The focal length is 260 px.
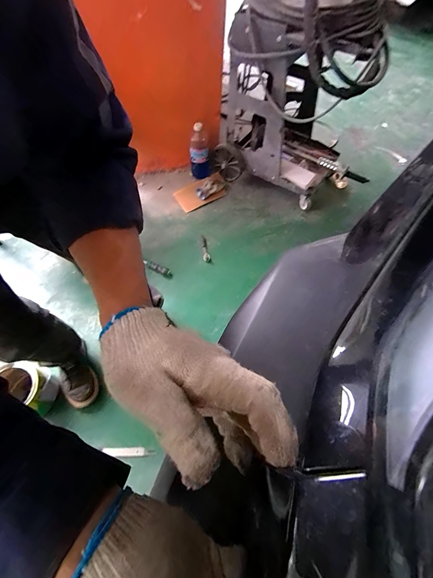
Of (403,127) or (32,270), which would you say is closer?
(32,270)

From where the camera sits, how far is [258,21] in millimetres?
906

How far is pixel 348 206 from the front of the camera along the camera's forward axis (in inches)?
56.63

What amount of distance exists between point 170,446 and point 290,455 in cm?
7.3

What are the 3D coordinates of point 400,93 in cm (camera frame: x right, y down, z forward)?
(144.0, -153.2, 204.9)

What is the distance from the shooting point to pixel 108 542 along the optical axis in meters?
0.15

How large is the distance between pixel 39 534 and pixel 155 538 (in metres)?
0.07

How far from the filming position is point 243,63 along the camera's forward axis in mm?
1022

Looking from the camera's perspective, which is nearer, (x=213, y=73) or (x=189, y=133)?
(x=213, y=73)

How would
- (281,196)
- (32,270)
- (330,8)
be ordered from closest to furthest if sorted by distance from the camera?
(330,8) < (32,270) < (281,196)

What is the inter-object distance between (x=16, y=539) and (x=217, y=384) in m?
0.14

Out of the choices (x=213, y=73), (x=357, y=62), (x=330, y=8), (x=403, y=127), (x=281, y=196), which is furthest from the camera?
(x=403, y=127)

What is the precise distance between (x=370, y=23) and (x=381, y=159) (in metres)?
1.01

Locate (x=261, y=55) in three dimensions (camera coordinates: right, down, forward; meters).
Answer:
(0.162, -0.840, 0.944)

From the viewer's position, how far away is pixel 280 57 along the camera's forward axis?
3.135ft

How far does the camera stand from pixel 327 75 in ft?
2.85

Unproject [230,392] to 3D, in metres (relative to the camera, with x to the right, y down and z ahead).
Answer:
(0.009, 0.066, 0.167)

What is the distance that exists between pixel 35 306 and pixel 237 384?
67.3 cm

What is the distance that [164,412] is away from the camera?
0.16 metres

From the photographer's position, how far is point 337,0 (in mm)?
825

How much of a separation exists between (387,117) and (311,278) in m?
2.35

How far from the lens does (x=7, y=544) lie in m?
0.15

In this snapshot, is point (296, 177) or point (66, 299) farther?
point (296, 177)
